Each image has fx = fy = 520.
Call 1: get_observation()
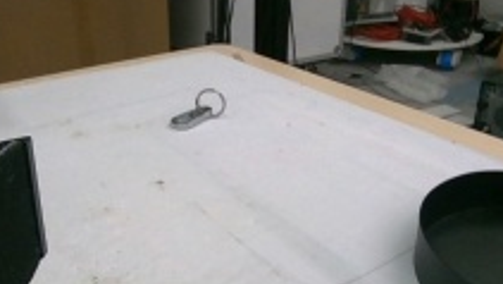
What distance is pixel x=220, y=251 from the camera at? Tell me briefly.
31.9 cm or so.

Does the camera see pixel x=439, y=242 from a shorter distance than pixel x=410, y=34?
Yes.

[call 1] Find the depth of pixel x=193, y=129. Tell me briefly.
The depth is 48.9 cm.

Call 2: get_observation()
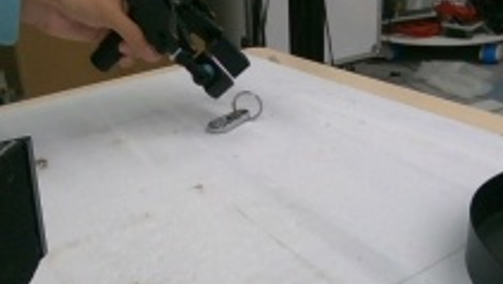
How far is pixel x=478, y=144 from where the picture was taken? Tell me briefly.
It's roughly 43.2 cm from the lens.

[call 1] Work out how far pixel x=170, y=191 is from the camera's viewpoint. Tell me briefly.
Its depth is about 38.4 cm.

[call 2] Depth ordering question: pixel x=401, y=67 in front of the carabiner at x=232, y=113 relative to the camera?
No.

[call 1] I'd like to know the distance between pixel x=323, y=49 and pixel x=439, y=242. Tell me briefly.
Just about 254.0 cm.

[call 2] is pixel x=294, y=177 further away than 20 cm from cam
Yes.

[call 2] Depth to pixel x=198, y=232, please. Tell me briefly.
Roughly 33.8 cm.

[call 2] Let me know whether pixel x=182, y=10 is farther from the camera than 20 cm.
Yes.

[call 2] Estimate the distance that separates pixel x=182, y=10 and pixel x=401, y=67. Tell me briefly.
That's roughly 251.8 cm.

